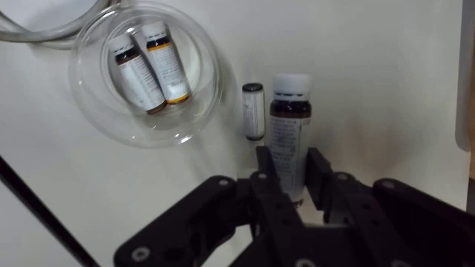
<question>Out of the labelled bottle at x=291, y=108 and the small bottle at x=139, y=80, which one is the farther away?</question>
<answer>small bottle</answer>
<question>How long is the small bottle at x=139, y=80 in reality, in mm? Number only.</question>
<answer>77</answer>
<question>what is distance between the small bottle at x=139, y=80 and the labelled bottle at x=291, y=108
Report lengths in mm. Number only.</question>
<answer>170</answer>
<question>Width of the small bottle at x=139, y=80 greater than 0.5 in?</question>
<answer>Yes</answer>
